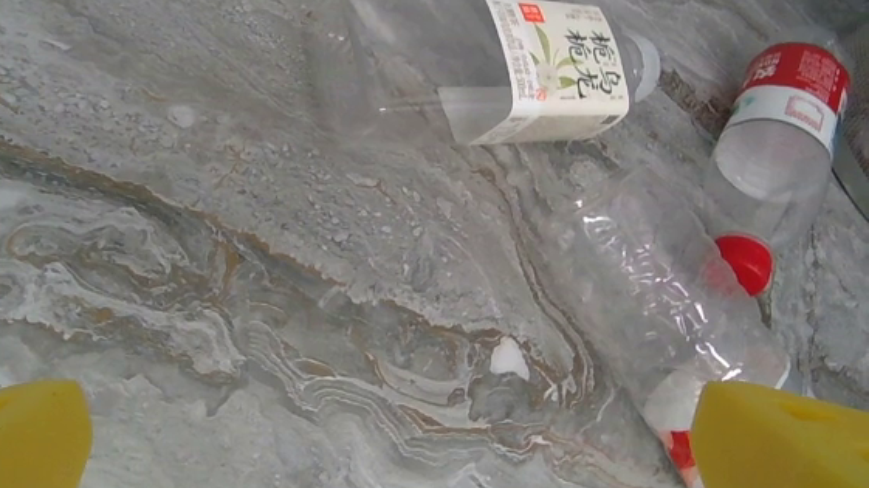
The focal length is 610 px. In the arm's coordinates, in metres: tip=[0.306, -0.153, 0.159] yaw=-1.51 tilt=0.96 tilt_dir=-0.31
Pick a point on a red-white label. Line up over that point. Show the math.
Red-white label: pixel (798, 84)
Where the gripper would land: (200, 438)
Error right in the image ≈ 0.326 m
Error up in the image ≈ 0.208 m
Image right, in the arm's axes = (cos(yaw), sin(yaw)) = (cos(-1.51), sin(-1.51)) = (0.061, -0.998)
Image up, in the arm's axes = (-sin(yaw), cos(yaw)) = (0.998, 0.061)
Move = error right × image right + error up × image up = 0.326 × (0.061, -0.998) + 0.208 × (0.998, 0.061) = (0.227, -0.313) m
New position = tip + move = (0.306, -0.153) + (0.227, -0.313) = (0.533, -0.466) m
Distance to move = √(0.227² + (-0.313)²) = 0.387 m
Already lined up (within 0.02 m)? 0.387 ≥ 0.02, so no
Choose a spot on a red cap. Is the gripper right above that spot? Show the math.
Red cap: pixel (750, 256)
Where the gripper would land: (200, 438)
Error right in the image ≈ 0.260 m
Error up in the image ≈ 0.091 m
Image right, in the arm's axes = (cos(yaw), sin(yaw)) = (cos(-1.51), sin(-1.51)) = (0.061, -0.998)
Image up, in the arm's axes = (-sin(yaw), cos(yaw)) = (0.998, 0.061)
Move = error right × image right + error up × image up = 0.260 × (0.061, -0.998) + 0.091 × (0.998, 0.061) = (0.107, -0.254) m
New position = tip + move = (0.306, -0.153) + (0.107, -0.254) = (0.413, -0.407) m
Distance to move = √(0.107² + (-0.254)²) = 0.276 m
Lined up (within 0.02 m)? 0.276 ≥ 0.02, so no
